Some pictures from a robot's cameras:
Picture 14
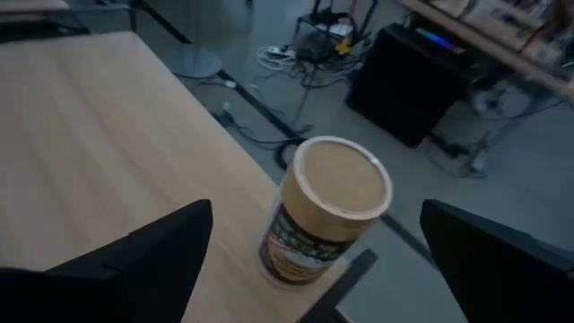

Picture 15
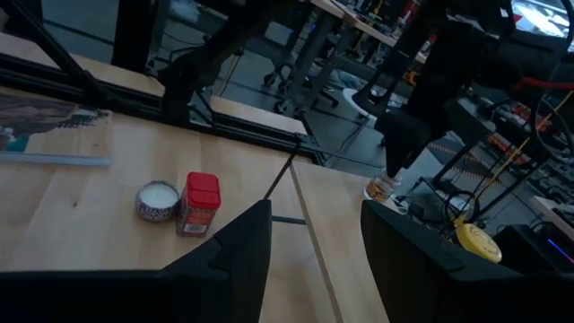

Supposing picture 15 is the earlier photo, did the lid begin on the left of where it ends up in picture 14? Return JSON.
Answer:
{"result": "yes"}
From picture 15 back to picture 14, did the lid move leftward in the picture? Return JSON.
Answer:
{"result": "no"}
